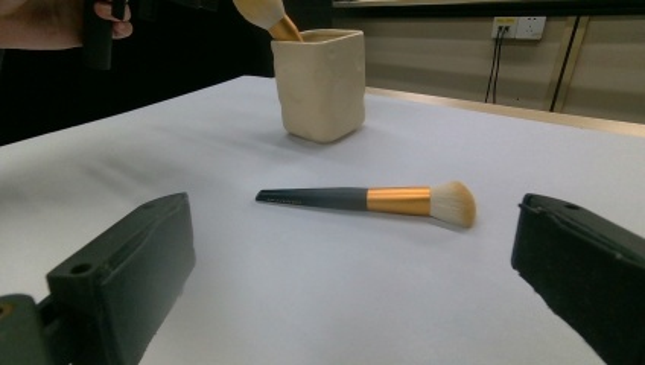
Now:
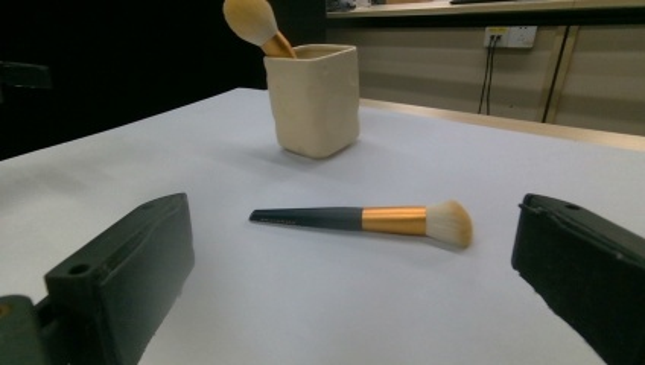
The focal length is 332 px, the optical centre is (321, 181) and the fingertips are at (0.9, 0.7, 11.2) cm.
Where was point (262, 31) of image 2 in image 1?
[269, 14]
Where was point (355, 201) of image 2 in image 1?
[360, 182]
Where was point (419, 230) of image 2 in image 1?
[423, 210]
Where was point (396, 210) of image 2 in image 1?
[400, 191]
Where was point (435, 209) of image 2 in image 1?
[439, 189]
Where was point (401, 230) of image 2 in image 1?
[405, 210]
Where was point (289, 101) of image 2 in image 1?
[296, 85]
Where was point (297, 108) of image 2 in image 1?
[303, 92]
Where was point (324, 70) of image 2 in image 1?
[331, 54]
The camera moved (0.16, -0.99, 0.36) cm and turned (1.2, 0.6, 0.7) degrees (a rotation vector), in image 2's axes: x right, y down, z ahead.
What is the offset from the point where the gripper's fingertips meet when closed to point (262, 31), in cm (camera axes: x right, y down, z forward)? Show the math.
Same point in image 1: (269, 14)
Lens distortion: small
Corrected for the turn = (269, 14) rotated by (-1.2, -0.6, -0.7) degrees = (264, 23)
Shift in y = 23 - 31 = -8 px, too small to triangulate
Estimated depth ≈ 32.2 cm
Right of the camera ≈ -5.8 cm
Down from the camera ≈ -14.7 cm
Offset = (right, down, depth) - fingertips = (-5.8, -14.7, 32.2) - (0.9, 0.7, 11.2) = (-6.7, -15.4, 21.0) cm
Between the fingers? no
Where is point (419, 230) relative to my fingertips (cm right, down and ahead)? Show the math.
Same point in image 1: (423, 210)
Lens distortion: small
Corrected for the turn = (423, 210) rotated by (-1.2, -0.6, -0.7) degrees = (420, 216)
Shift in y = 216 - 230 = -14 px
Pixels from centre = 216 - 181 = 35 px
Depth = (focal length × move down - pixels from centre × move ahead) / shift = (332 × (-0.99) - 35 × 0.36) / (-14) = (-328.68 - 12.6) / (-14) = -341.28 / (-14) = 24.4 cm
Right of the camera = (x - centre x) × depth / focal length = (419 - 321) × 24.4 / 332 = 7.2 cm
Down from the camera = (y - centre y) × depth / focal length = (230 - 181) × 24.4 / 332 = 3.6 cm
Offset = (right, down, depth) - fingertips = (7.2, 3.6, 24.4) - (0.9, 0.7, 11.2) = (6.3, 2.9, 13.2) cm
Between the fingers? no
